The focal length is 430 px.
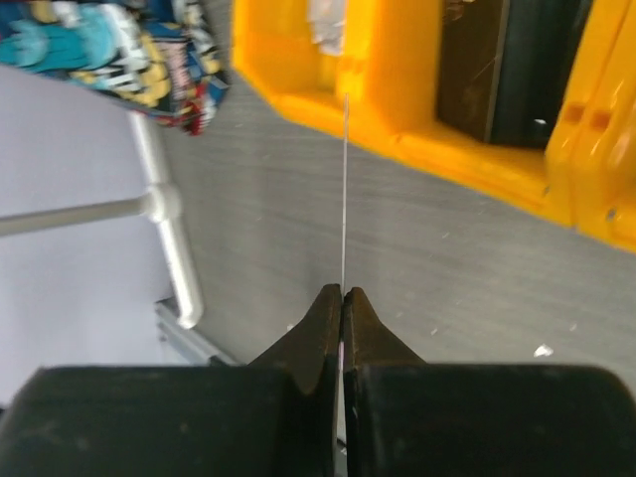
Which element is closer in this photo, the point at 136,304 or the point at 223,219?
the point at 223,219

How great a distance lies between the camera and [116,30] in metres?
0.514

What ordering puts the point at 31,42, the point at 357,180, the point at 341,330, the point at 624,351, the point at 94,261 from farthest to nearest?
the point at 94,261 → the point at 31,42 → the point at 357,180 → the point at 624,351 → the point at 341,330

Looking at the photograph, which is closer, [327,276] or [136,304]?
[327,276]

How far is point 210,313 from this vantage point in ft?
2.083

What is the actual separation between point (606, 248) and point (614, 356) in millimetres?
61

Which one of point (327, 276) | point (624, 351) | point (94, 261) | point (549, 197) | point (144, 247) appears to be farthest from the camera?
point (144, 247)

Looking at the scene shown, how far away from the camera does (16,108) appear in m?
0.617

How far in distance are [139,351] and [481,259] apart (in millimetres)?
719

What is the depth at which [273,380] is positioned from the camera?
0.121ft

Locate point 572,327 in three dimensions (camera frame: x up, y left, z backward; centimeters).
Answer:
(-5.2, -14.9, -23.9)

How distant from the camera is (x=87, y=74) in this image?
0.543 meters

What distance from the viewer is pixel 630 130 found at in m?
0.147

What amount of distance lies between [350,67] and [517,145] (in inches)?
3.80

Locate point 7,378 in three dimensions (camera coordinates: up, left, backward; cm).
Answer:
(-21.3, 47.2, -68.3)

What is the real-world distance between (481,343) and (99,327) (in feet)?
2.224

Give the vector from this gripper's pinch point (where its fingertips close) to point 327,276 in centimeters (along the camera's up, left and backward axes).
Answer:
(-1.6, -0.2, -25.8)

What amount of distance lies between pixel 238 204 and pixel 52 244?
0.363 meters

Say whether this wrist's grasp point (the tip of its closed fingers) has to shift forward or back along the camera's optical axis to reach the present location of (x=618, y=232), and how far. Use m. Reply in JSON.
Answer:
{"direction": "forward", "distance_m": 0.027}

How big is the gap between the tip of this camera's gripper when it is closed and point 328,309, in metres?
0.033

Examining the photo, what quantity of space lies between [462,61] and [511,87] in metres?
0.033

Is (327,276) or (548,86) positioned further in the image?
(327,276)

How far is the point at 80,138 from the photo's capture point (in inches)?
26.53

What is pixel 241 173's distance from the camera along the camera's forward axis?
482 millimetres

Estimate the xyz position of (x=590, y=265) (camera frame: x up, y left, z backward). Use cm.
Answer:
(-1.5, -15.0, -22.5)

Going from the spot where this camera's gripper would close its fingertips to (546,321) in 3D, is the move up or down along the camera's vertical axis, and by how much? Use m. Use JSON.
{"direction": "down", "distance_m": 0.031}

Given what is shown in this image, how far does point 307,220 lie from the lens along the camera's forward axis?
16.20 inches
